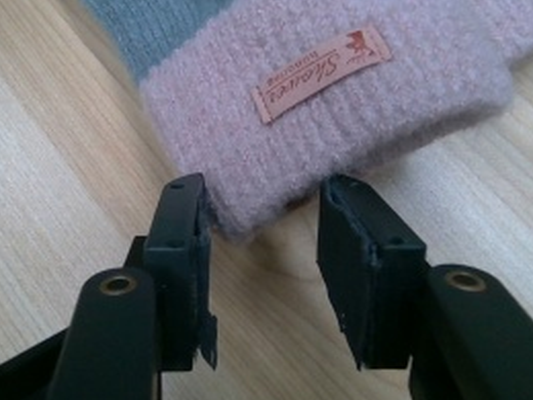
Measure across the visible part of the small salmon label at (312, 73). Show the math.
Actual size ~ 3.2 cm
Edge pixels: (256, 104), (381, 37)
Size in pixels = sqrt((381 - 256)**2 + (104 - 37)**2) = 142 px
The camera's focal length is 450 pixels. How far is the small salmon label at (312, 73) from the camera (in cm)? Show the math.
Depth = focal length * actual size / size in pixels = 450 * 3.2 / 142 = 10.1 cm
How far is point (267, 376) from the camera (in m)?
0.118
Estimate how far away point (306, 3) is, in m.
0.107
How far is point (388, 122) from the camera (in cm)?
9.8
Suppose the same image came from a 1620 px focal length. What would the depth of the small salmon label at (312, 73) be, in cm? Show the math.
Depth = focal length * actual size / size in pixels = 1620 * 3.2 / 142 = 36.5 cm
